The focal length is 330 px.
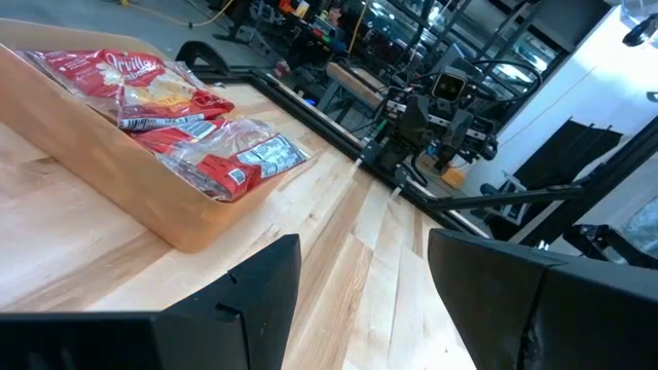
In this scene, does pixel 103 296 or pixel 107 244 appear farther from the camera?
pixel 107 244

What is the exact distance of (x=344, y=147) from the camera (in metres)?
0.804

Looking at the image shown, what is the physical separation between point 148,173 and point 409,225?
0.515 meters

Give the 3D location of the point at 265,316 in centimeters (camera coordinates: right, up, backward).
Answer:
(-1.4, -2.7, -7.1)

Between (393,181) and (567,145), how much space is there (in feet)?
16.947

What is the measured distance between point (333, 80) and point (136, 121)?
2.364 m

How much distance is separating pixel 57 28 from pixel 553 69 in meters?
5.724

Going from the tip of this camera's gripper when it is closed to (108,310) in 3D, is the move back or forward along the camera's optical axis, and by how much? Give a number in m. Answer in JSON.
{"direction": "forward", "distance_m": 0.114}

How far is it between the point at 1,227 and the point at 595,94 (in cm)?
589.8

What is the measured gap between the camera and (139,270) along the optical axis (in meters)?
0.261

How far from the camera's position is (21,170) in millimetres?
271

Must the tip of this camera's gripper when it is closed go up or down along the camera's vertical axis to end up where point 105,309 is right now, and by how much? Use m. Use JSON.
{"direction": "down", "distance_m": 0.063}

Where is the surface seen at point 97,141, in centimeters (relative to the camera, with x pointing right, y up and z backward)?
(-19.4, 3.9, -27.2)

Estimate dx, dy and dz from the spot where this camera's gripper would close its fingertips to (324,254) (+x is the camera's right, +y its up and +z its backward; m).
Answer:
(-0.019, -0.065, -0.313)

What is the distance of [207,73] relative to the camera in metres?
0.655

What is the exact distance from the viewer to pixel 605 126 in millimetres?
4535

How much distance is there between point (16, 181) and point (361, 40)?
4320 mm

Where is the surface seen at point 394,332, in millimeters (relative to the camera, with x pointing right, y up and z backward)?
(71, -164, -378)

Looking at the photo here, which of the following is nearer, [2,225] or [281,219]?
[2,225]

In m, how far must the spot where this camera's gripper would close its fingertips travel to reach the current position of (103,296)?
0.214

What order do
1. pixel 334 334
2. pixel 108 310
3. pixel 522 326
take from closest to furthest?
1. pixel 522 326
2. pixel 108 310
3. pixel 334 334

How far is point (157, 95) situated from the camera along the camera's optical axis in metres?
0.348

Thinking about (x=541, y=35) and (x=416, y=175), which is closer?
(x=416, y=175)

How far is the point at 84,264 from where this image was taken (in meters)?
0.240

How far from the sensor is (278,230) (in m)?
0.409

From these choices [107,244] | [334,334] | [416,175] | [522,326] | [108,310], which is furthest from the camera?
[416,175]

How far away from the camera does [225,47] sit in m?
4.199
